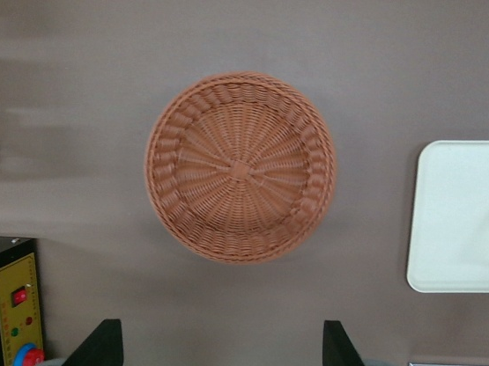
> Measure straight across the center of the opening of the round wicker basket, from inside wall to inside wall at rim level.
27.6 cm
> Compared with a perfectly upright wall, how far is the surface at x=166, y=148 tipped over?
32 deg
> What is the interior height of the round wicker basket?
4.9 cm
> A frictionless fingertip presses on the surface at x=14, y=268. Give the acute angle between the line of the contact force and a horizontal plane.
0 deg
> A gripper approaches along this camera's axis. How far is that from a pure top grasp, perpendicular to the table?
7 deg
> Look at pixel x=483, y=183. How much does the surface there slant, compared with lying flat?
0 deg
